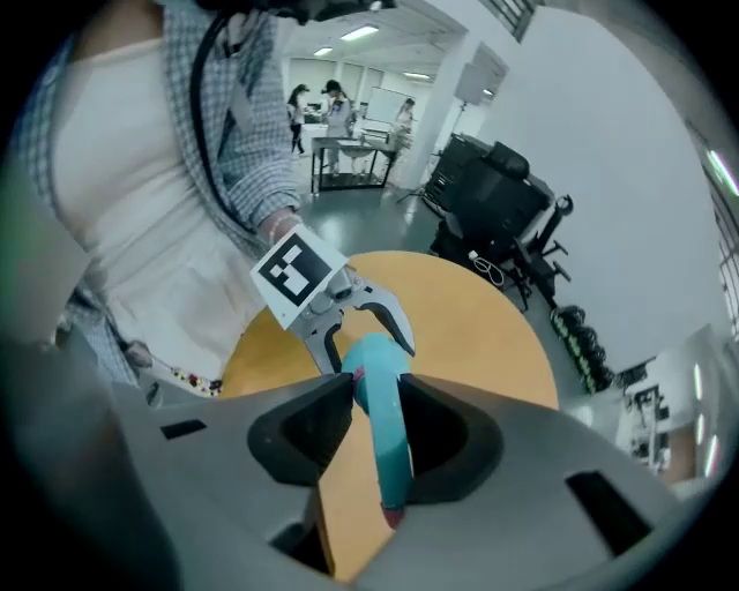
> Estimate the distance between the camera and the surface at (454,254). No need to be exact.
114 centimetres
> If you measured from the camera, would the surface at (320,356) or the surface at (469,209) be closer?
The surface at (320,356)
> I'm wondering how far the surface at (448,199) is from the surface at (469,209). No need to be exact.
107 centimetres
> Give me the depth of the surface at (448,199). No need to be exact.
203 centimetres
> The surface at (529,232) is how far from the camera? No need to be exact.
141 centimetres
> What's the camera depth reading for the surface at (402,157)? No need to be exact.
270 centimetres
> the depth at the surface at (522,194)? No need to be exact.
96 centimetres
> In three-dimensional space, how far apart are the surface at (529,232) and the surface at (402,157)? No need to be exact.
250 centimetres
